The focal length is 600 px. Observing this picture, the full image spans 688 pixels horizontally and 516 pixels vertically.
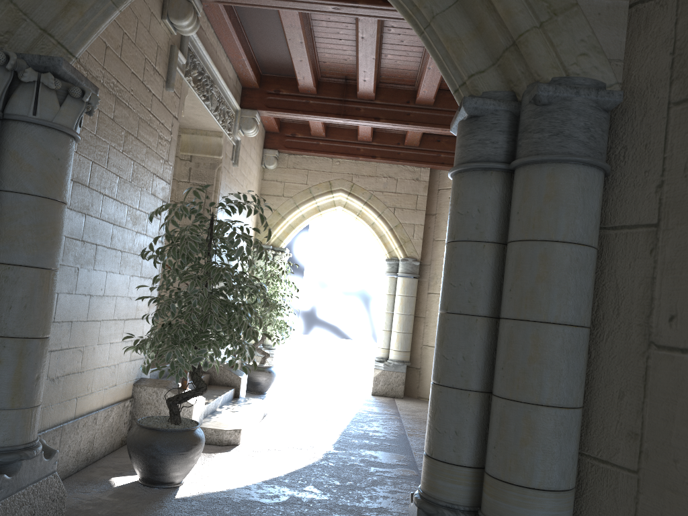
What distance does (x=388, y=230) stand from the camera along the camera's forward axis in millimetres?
7556

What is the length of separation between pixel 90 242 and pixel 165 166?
1156 mm

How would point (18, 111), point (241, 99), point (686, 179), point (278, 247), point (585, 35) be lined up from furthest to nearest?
point (278, 247) > point (241, 99) > point (18, 111) > point (585, 35) > point (686, 179)

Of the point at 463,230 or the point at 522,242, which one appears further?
the point at 463,230

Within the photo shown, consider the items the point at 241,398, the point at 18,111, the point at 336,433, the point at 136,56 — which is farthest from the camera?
the point at 241,398

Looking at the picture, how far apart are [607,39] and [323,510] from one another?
2.44 m

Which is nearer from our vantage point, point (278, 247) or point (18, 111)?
point (18, 111)

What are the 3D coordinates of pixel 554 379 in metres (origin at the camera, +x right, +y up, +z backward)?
(0.59, -0.26, -1.67)

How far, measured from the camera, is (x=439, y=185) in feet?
25.3

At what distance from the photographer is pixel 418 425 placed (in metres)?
5.72

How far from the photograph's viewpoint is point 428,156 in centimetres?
745

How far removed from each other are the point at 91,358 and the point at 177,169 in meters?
2.70

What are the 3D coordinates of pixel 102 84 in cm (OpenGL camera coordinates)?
(-124, 103, -305)

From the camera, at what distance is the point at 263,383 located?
6502 millimetres

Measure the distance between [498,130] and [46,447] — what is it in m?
1.94

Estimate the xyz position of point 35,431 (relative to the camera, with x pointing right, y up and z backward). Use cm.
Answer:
(-104, -49, -202)

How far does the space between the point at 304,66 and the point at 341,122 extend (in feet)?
2.97

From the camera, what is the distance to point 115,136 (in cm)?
327

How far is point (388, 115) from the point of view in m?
5.98

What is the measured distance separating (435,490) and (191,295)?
69.2 inches

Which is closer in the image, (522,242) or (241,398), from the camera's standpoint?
(522,242)

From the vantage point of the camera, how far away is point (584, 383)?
1725 mm

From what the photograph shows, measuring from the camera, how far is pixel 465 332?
185 cm
